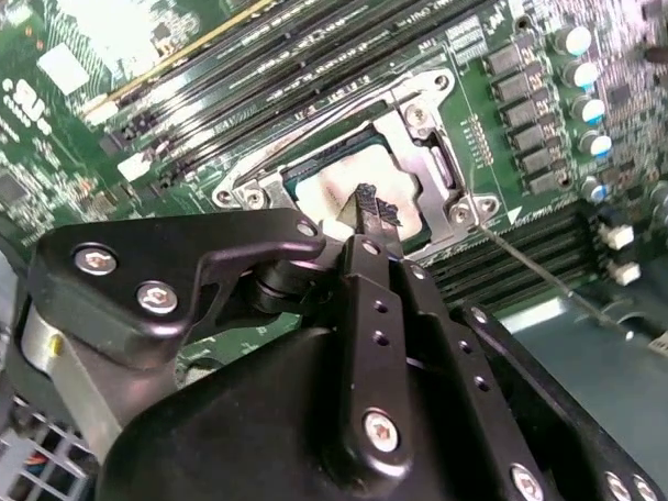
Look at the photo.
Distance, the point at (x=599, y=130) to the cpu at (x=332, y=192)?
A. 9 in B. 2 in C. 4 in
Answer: C.
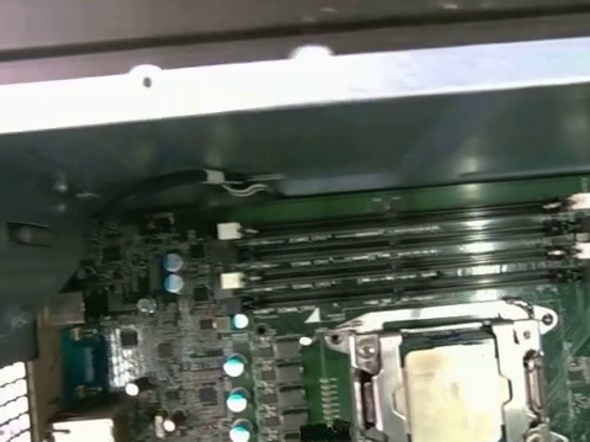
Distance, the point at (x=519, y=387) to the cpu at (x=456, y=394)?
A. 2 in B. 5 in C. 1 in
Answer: C.
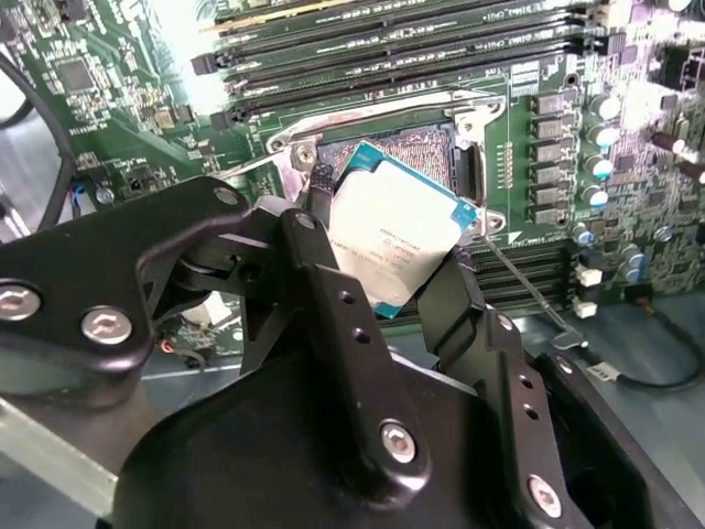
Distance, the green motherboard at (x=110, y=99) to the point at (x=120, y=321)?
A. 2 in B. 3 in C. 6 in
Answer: C.
